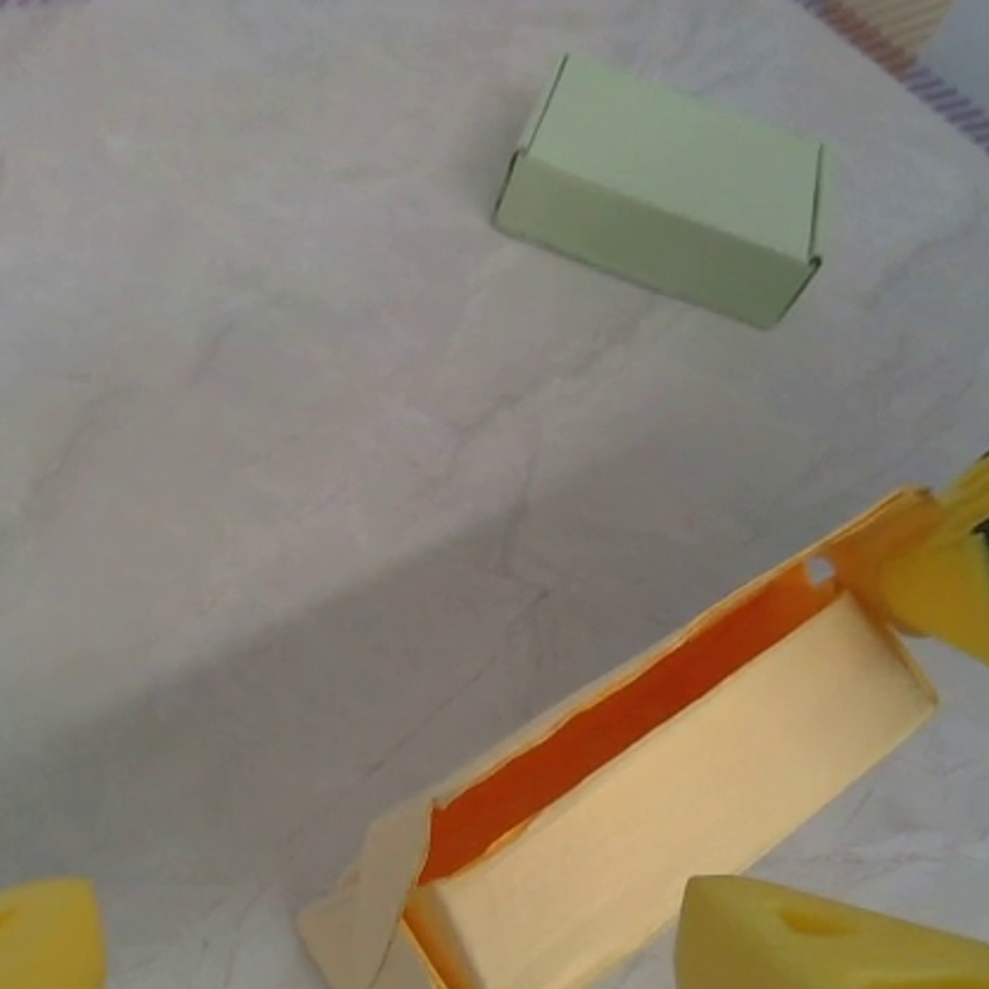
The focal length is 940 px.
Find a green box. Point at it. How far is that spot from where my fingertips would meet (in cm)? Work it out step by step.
Where the fingertips would meet: pixel (389, 926), depth ≈ 9.3 cm
Green box: pixel (683, 196), depth ≈ 43.5 cm
Ahead = object depth − fingertip depth = 43.5 − 9.3 = 34.2 cm
Right of the fingertips ≈ 14.1 cm
Down from the fingertips ≈ -21.2 cm
Distance = √(ahead² + right² + down²) = √(34.2² + 14.1² + (-21.2)²) = 42.6 cm
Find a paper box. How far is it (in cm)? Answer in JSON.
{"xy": [507, 885], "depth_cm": 18.5}
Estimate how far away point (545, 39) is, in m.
0.569
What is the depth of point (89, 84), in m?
0.467
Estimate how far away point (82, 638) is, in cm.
31.2
